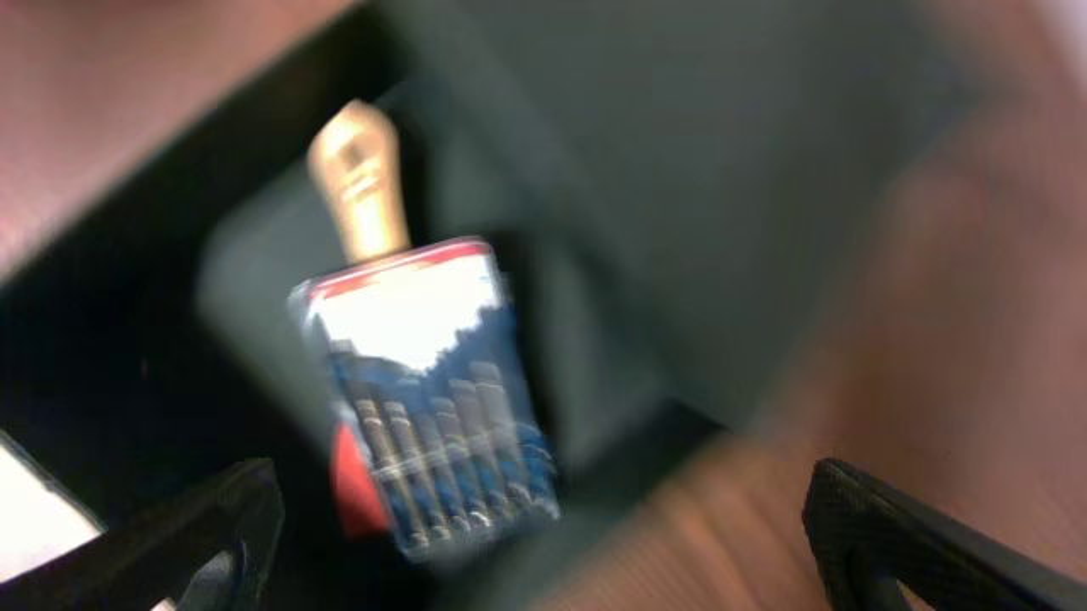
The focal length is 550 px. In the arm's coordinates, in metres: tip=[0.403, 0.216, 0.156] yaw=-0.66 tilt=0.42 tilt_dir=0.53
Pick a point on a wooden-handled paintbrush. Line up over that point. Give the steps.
Wooden-handled paintbrush: at (416, 391)
Going straight down, the gripper lands at: (485, 374)
Offset right in the picture ≈ -0.028 m
Offset up in the picture ≈ -0.006 m
Picture right, in the arm's axes = (cos(yaw), sin(yaw)) = (cos(-0.66), sin(-0.66)) = (0.790, -0.613)
Picture up, in the arm's axes = (-sin(yaw), cos(yaw)) = (0.613, 0.790)
Move = offset right × picture right + offset up × picture up = -0.028 × (0.790, -0.613) + (-0.006) × (0.613, 0.790) = (-0.026, 0.012) m
Target = tip + move = (0.403, 0.216) + (-0.026, 0.012) = (0.377, 0.228) m
Length of the move = √((-0.026)² + 0.012²) = 0.029 m
Lined up before moving (within 0.02 m)? 0.029 ≥ 0.02, so no
